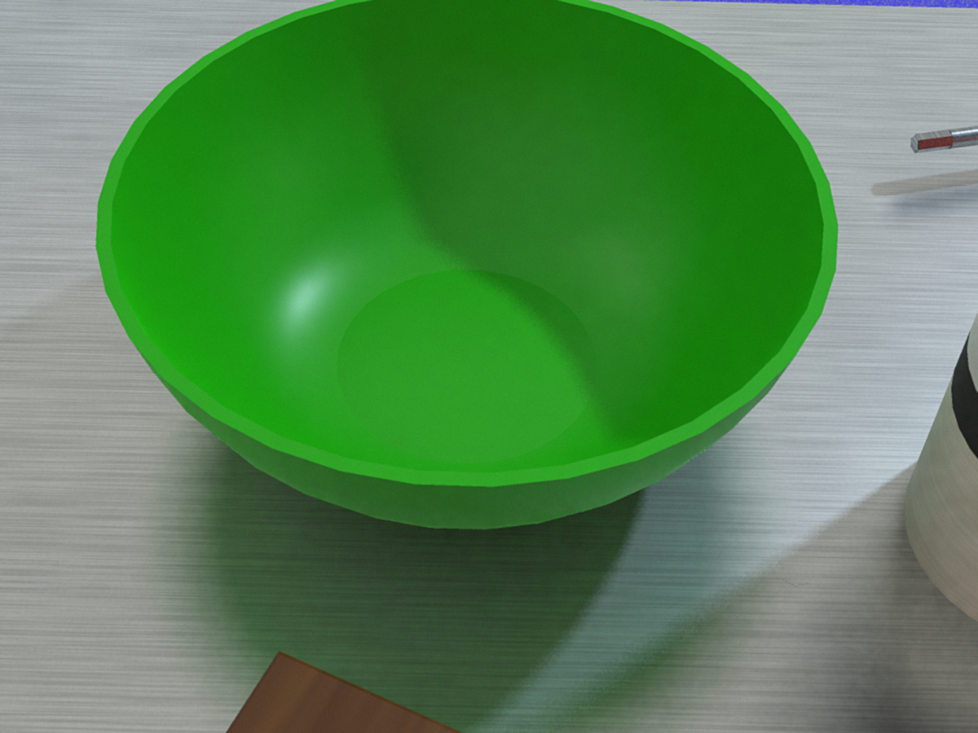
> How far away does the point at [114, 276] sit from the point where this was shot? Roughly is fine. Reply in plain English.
Roughly 28 centimeters from the viewpoint.
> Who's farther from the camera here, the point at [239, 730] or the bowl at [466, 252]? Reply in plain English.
The bowl at [466, 252], it's more distant.
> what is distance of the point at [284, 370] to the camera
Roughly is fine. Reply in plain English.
I'd estimate 33 centimeters.
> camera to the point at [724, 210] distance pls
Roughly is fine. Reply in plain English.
33 centimeters from the camera.
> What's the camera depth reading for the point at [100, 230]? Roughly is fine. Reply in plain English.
28 centimeters from the camera.
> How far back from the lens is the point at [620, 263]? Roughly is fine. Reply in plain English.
The point at [620, 263] sits about 35 centimeters away.
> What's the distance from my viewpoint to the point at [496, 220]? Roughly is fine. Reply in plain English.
Depth: 36 centimeters.
